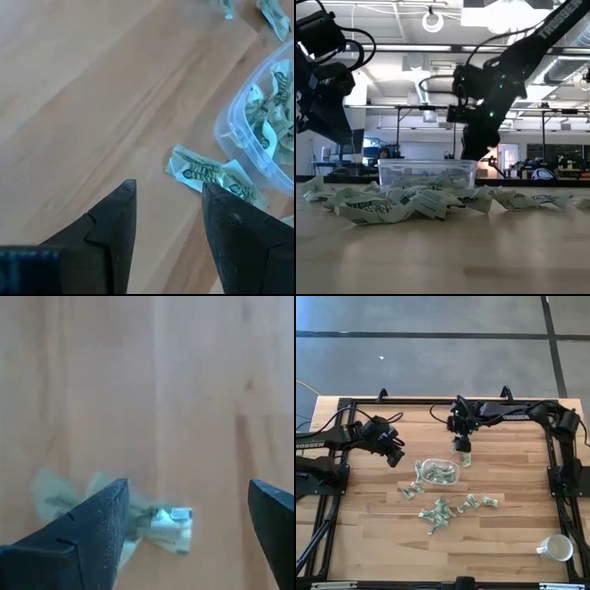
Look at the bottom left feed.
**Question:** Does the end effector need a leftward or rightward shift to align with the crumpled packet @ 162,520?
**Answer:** left

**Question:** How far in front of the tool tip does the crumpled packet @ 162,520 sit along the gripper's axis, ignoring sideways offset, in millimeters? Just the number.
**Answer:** 11

